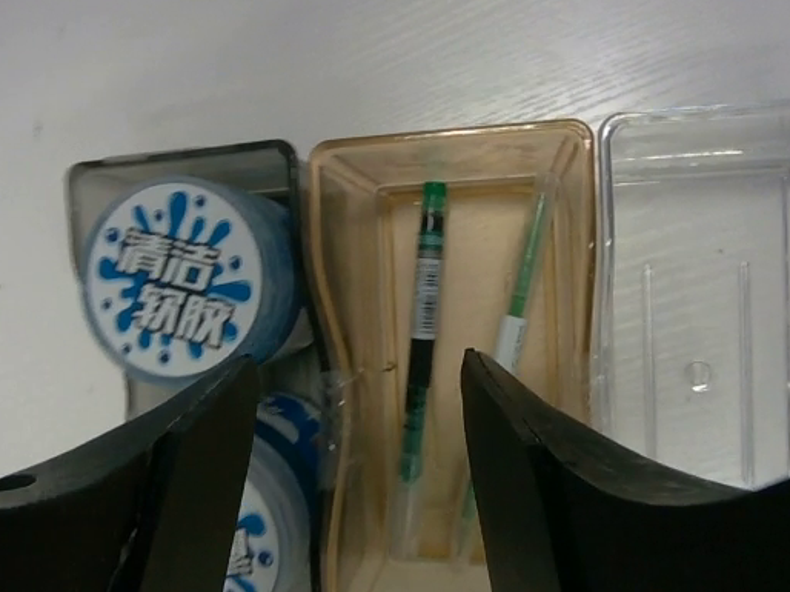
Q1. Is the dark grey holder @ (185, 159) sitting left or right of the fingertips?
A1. left

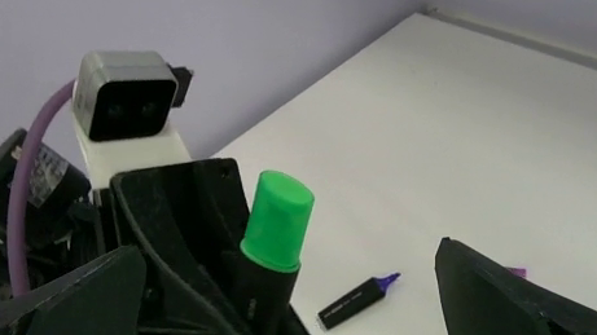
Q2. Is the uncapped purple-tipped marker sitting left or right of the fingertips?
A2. right

